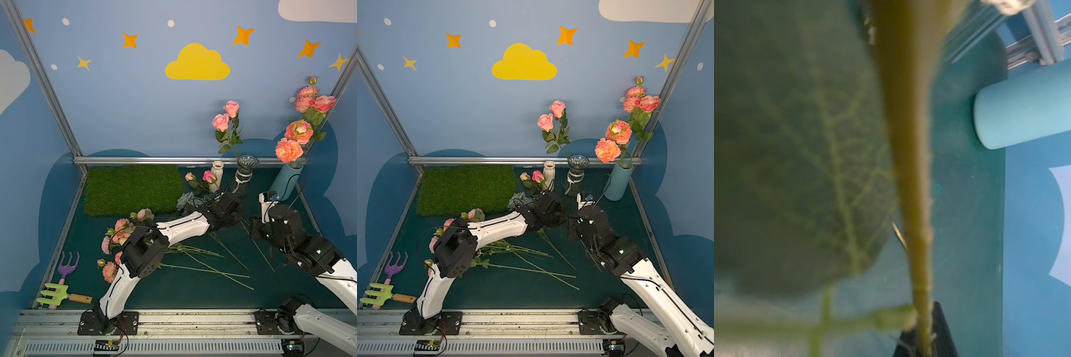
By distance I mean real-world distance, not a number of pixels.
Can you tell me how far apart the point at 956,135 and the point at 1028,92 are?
0.104 m

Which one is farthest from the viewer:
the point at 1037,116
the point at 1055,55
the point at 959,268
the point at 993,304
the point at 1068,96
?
the point at 1055,55

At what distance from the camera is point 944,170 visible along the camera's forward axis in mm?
258

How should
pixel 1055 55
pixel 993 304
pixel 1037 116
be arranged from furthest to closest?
pixel 1055 55
pixel 993 304
pixel 1037 116

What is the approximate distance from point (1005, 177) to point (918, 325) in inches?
15.89

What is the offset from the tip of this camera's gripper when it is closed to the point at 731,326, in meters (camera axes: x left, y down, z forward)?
(0.112, 0.028, 0.043)

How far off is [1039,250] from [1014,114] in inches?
10.74

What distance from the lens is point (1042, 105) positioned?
0.225 meters

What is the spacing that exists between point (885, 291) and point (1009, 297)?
13.81 inches

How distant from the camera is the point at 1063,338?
1.035ft

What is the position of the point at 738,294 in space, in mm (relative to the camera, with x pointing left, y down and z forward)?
(93, 67, 136)

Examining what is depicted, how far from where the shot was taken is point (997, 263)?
0.348 metres

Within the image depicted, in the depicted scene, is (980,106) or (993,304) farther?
(993,304)

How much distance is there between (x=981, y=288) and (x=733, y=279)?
12.88 inches

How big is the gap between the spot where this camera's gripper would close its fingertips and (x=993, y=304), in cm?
34.1

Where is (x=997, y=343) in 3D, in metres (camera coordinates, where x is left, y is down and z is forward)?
(-0.205, 0.303, 0.343)

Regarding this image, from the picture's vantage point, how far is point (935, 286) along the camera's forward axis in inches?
9.55

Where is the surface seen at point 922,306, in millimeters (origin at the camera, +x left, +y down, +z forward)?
(-13, 51, 80)

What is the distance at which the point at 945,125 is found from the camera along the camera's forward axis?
26.2 centimetres

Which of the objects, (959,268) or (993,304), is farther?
(993,304)

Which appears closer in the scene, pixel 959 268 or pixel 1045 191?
pixel 959 268

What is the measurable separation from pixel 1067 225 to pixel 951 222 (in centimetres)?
25.8

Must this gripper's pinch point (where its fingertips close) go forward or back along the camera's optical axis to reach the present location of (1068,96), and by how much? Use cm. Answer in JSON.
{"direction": "forward", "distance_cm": 11.4}

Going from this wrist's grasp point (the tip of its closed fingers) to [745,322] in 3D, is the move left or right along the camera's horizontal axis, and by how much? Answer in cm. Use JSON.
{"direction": "left", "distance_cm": 10.7}

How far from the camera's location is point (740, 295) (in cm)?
13.7

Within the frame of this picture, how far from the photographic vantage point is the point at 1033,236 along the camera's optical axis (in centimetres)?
35.8

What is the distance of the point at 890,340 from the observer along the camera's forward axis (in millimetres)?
201
